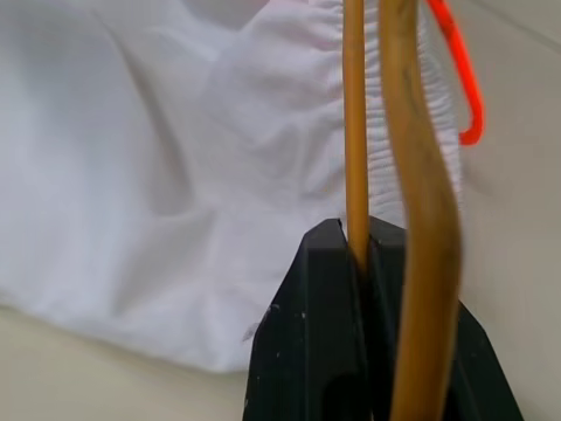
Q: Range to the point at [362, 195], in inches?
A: 3.2 inches.
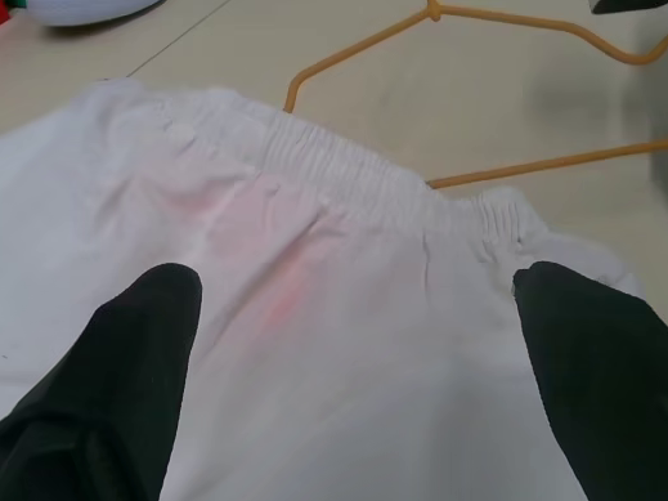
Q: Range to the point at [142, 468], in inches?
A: 2.6 inches.
